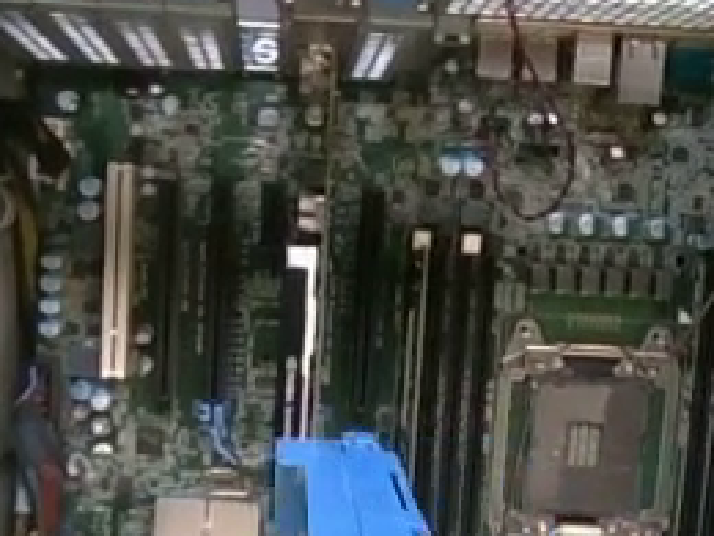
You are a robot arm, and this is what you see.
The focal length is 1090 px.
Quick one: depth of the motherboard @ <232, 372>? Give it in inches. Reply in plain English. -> It's about 17.7 in away.
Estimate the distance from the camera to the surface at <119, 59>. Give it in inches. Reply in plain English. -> 16.7 in.
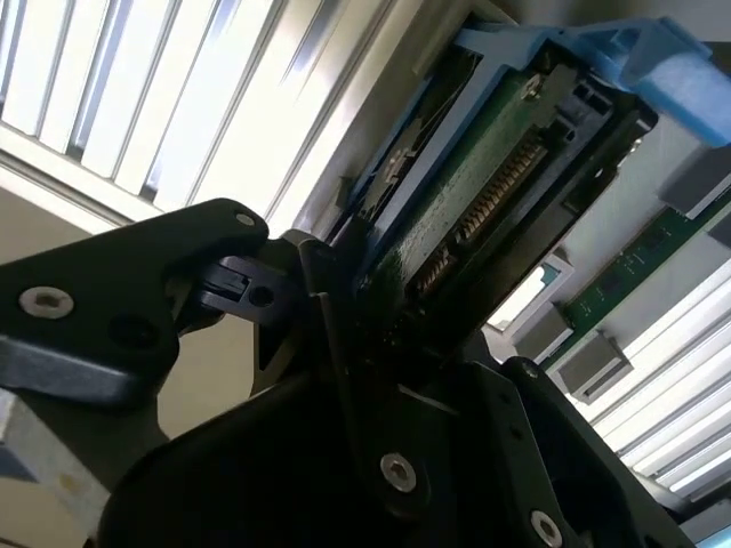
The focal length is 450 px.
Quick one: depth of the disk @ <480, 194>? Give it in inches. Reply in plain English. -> It's about 4.0 in away.
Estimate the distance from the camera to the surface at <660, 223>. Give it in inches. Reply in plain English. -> 8.9 in.
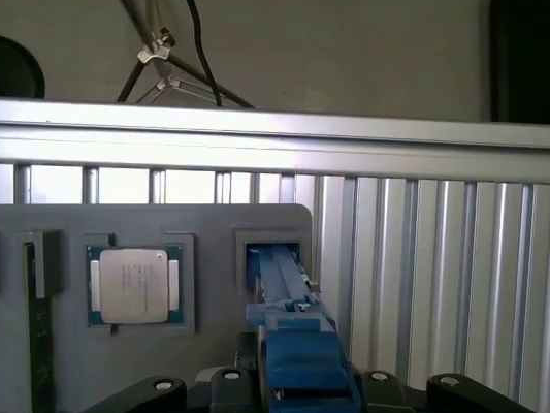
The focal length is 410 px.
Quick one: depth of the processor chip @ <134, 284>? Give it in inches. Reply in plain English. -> It's about 8.8 in away.
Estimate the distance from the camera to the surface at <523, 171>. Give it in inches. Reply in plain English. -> 11.3 in.
